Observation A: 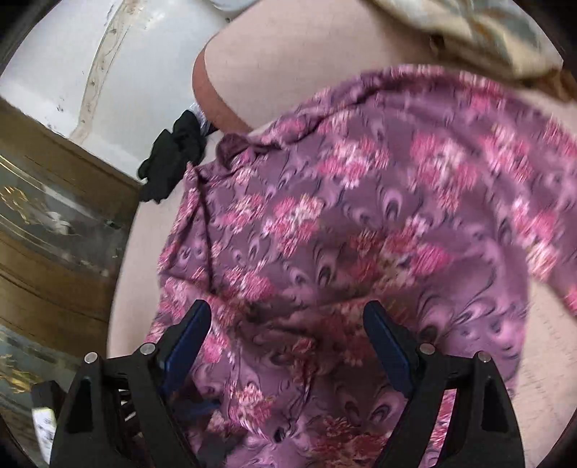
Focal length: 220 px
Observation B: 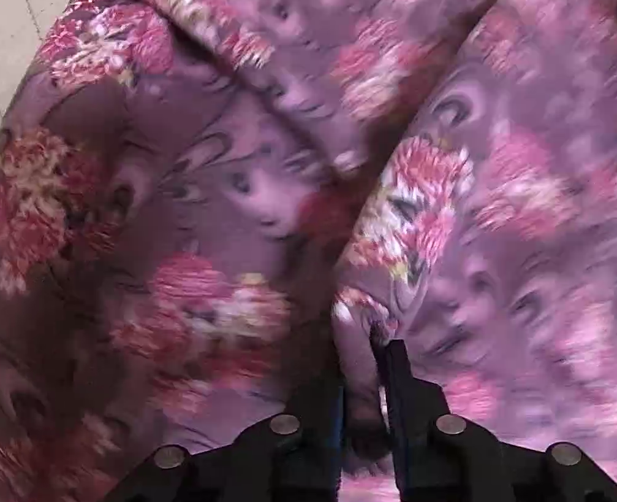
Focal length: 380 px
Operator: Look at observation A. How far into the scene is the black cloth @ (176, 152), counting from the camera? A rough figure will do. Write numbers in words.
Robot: Seventeen inches.
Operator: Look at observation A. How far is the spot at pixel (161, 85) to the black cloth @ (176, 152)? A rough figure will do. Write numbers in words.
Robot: Twenty-one inches.
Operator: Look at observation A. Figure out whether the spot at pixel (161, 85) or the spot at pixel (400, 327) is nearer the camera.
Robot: The spot at pixel (400, 327).
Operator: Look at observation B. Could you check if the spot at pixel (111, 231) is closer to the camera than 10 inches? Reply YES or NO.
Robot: YES.
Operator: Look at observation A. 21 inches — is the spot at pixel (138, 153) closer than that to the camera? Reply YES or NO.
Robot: NO.
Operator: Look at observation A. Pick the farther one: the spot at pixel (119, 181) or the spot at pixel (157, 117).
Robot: The spot at pixel (119, 181).
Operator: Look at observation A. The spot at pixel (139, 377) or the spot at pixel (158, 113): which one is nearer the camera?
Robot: The spot at pixel (139, 377).
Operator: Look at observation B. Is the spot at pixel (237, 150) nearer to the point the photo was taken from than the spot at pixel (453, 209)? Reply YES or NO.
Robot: NO.
